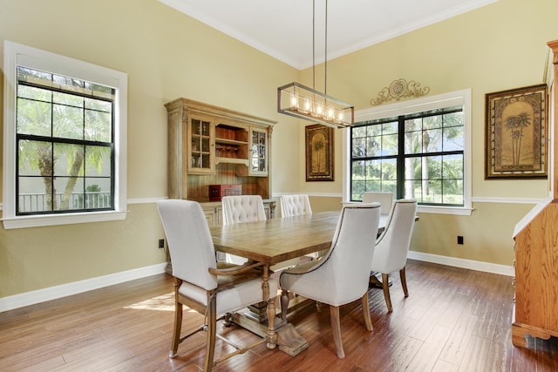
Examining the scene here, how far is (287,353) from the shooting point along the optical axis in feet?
6.32

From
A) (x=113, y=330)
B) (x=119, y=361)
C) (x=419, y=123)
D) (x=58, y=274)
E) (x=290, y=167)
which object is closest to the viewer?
(x=119, y=361)

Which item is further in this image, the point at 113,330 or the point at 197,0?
the point at 197,0

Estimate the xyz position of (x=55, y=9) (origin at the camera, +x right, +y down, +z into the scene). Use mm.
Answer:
(-2227, -1763, 2891)

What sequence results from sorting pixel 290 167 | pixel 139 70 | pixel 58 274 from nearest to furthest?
1. pixel 58 274
2. pixel 139 70
3. pixel 290 167

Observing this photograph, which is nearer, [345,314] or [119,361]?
[119,361]

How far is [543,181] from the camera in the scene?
341 centimetres

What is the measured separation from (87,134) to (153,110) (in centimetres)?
81

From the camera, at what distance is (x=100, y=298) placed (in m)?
2.89

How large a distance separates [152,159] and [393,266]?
9.99 feet

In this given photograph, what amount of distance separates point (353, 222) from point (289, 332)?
0.94 metres

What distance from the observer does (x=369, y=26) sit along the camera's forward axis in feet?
14.7

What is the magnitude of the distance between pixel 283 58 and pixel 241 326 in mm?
4835

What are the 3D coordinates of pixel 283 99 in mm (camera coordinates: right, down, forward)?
(93, -1674, 5629)

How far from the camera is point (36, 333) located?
221 cm

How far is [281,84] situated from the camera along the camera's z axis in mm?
5609

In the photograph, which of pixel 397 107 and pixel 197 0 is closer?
pixel 197 0

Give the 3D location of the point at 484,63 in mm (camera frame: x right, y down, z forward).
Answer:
(2693, -1612, 3807)

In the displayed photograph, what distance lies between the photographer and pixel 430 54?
4270 mm

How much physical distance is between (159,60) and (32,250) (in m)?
2.57

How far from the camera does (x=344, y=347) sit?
2016 millimetres

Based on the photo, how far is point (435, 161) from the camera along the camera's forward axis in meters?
4.31

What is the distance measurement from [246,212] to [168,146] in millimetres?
1475
